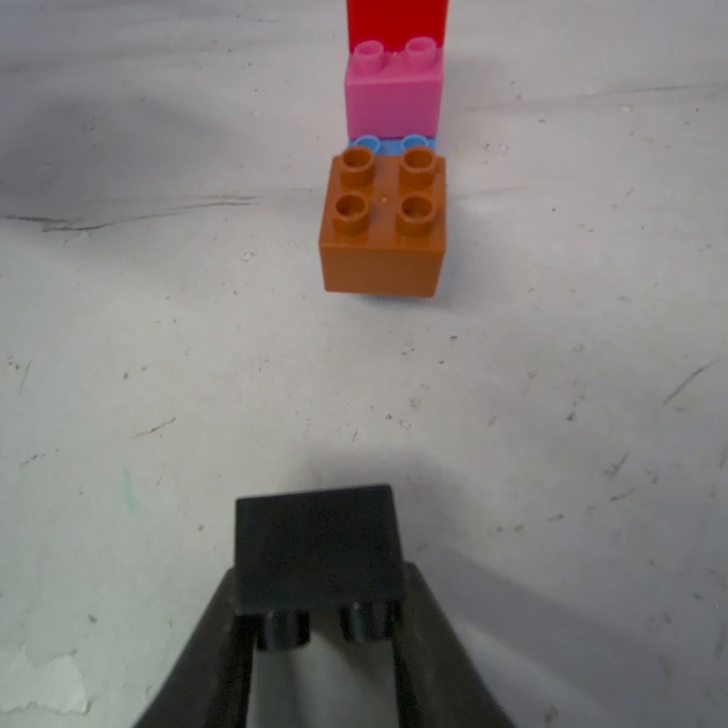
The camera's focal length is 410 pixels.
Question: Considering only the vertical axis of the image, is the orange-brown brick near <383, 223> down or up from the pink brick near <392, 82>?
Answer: down

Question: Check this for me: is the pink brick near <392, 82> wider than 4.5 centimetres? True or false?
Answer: false

